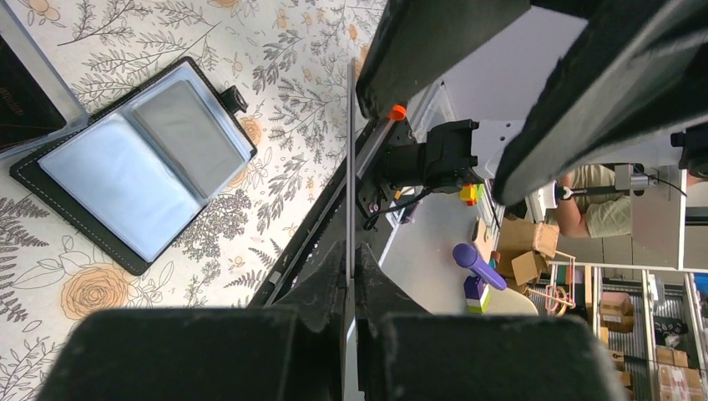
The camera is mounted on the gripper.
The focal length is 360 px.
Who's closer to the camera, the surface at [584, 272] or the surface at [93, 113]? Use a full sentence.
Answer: Between the surface at [584, 272] and the surface at [93, 113], the one closer to the camera is the surface at [93, 113].
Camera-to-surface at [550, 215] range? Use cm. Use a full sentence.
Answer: The depth at the surface at [550, 215] is 150.3 cm.
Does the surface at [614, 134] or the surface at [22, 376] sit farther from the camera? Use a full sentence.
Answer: As for the surface at [614, 134] and the surface at [22, 376], the farther away is the surface at [22, 376].
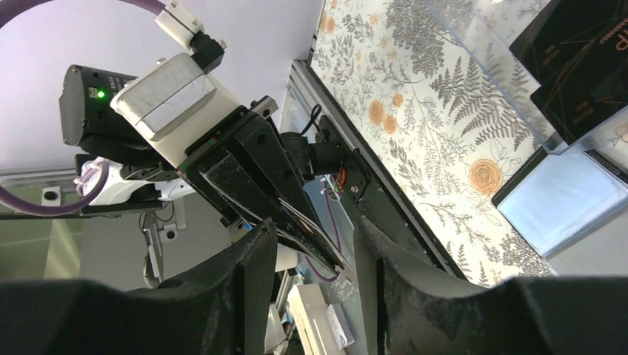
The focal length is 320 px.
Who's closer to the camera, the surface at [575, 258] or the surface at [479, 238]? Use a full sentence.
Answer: Between the surface at [575, 258] and the surface at [479, 238], the one closer to the camera is the surface at [575, 258].
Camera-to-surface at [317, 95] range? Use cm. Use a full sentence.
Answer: The depth at the surface at [317, 95] is 68.6 cm.
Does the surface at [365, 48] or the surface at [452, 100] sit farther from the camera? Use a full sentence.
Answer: As for the surface at [365, 48] and the surface at [452, 100], the farther away is the surface at [365, 48].
